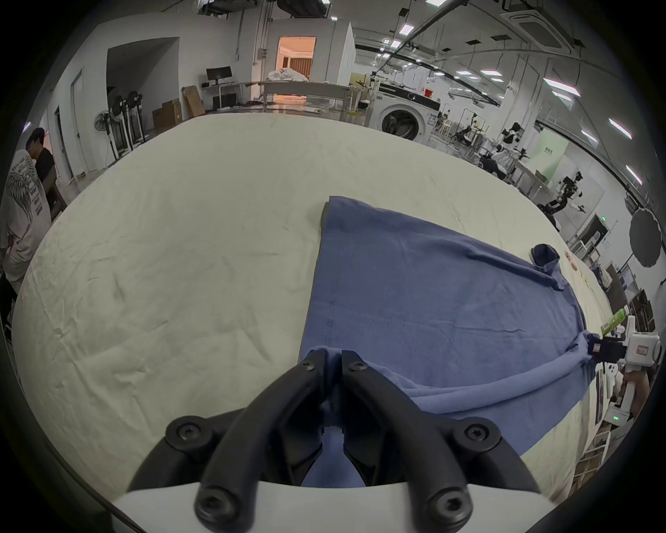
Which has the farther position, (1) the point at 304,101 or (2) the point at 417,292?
(1) the point at 304,101

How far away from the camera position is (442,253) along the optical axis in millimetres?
235

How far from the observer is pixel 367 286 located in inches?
7.20

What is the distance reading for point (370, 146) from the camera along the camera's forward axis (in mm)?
474

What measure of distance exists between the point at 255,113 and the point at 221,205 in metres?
0.754

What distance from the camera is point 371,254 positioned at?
0.681 ft

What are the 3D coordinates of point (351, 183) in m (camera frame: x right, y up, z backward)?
(0.030, 0.137, -0.306)

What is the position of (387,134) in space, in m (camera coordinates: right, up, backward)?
(0.214, 0.522, -0.646)

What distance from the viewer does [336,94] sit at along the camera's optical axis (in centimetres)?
127.0

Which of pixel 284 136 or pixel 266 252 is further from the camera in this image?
pixel 284 136

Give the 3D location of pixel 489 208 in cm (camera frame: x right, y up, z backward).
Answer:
(41.1, 15.4, -39.5)

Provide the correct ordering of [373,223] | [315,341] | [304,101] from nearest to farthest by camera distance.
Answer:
[315,341] → [373,223] → [304,101]

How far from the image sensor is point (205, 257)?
17.4 cm

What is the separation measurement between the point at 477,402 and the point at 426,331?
83 mm

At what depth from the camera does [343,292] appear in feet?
0.576

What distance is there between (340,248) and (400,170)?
30.7 cm

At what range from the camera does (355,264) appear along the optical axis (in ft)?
0.640

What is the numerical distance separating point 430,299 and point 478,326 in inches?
2.85

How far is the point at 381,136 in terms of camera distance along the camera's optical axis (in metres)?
0.600

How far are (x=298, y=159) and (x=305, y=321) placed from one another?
12.45 inches

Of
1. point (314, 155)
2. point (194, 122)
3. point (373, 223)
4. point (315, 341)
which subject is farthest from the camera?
point (194, 122)

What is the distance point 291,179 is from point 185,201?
16.6 centimetres

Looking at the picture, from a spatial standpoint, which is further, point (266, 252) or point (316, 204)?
point (316, 204)
